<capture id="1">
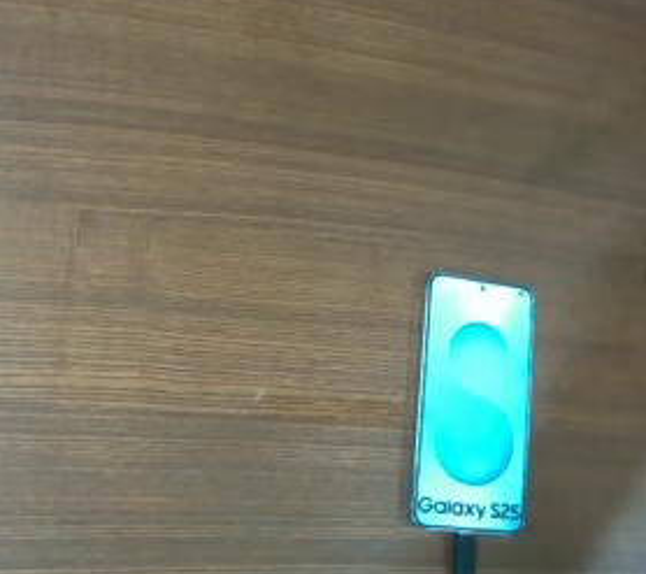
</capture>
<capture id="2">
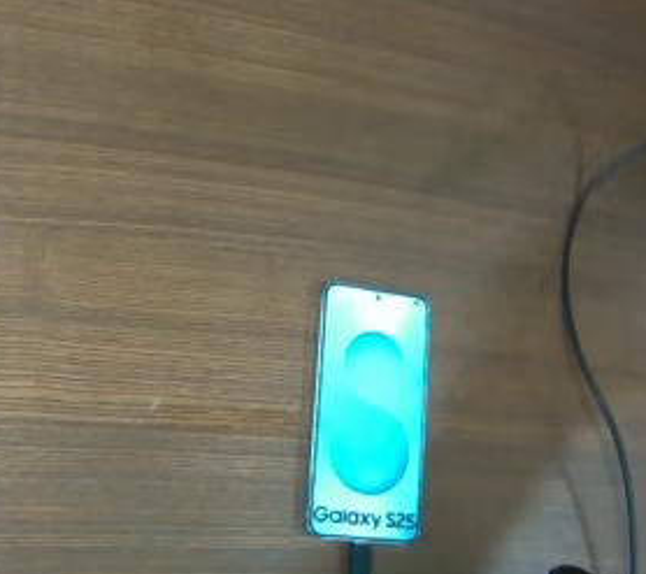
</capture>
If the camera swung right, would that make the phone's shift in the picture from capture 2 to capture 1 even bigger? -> No.
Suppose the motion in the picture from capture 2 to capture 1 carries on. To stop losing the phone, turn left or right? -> Right.
